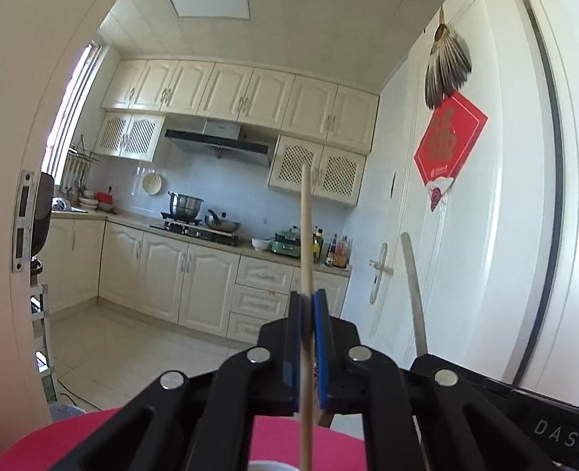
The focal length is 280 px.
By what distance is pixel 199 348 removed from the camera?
5.986 ft

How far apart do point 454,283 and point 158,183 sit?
8.266 feet

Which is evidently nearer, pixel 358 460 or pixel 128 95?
pixel 358 460

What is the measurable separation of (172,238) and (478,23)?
2124mm

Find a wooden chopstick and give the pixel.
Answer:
[305,252]

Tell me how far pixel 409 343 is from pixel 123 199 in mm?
2695

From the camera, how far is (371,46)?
1516 millimetres

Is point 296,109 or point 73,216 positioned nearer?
point 73,216

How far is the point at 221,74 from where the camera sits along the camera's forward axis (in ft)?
6.793

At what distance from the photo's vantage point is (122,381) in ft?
3.803

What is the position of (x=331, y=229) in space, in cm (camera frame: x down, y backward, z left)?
(-5.2, -236.9, -36.1)

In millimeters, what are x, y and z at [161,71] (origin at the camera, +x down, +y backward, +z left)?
(-1497, -2060, 1211)

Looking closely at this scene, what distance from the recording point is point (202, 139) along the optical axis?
6.750 feet

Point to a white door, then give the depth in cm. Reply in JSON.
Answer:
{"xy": [506, 243], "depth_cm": 40.1}

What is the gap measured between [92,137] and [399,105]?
2.670 meters

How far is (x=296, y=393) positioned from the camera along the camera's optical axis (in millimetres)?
70

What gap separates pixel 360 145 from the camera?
6.911 ft

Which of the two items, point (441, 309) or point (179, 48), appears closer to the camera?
point (441, 309)

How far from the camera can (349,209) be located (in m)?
2.360
